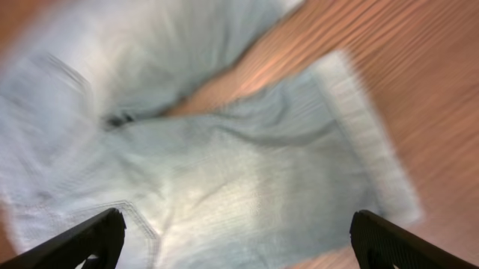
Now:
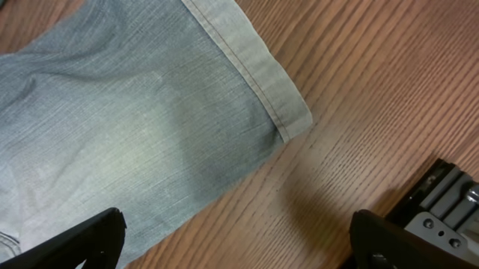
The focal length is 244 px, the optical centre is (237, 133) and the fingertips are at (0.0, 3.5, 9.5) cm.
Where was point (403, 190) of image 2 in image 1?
out of view
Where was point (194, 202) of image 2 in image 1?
[294, 254]
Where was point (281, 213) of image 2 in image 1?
out of view
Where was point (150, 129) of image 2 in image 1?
[277, 185]
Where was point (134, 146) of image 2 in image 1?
[261, 194]
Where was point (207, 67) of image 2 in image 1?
[337, 153]
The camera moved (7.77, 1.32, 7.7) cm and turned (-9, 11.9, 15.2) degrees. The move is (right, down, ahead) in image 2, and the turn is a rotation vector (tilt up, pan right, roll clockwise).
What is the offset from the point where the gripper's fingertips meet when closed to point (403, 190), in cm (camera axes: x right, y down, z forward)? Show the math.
Same point in image 1: out of view, so can't triangulate
Estimated depth ≈ 25.5 cm
Right of the camera ≈ 17.6 cm
Down from the camera ≈ 6.1 cm
Offset = (right, down, depth) - fingertips = (17.6, 6.1, 25.5) - (0.0, 3.5, 9.5) = (17.6, 2.6, 16.0) cm
Would the fingertips close on that exact spot? no
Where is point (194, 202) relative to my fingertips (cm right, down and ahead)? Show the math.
Same point in image 1: (294, 254)
Lens distortion: small
With the camera's turn undone = (294, 254) rotated by (9, -11.9, -15.2) degrees = (263, 196)
Parallax in x = 263 - 194 = 69 px
Pixels from centre = 263 - 237 = 26 px
Depth = (focal length × move right - pixels from centre × move ahead) / parallax = (244 × 7.77 - 26 × 7.7) / 69 = (1895.88 - 200.2) / 69 = 1695.68 / 69 = 24.6 cm
Right of the camera = (x - centre x) × depth / focal length = (194 - 237) × 24.6 / 244 = -4.3 cm
Down from the camera = (y - centre y) × depth / focal length = (202 - 133) × 24.6 / 244 = 7.0 cm
Offset = (right, down, depth) - fingertips = (-4.3, 7.0, 24.6) - (0.0, 3.5, 9.5) = (-4.3, 3.5, 15.1) cm
Would the fingertips close on that exact spot? no
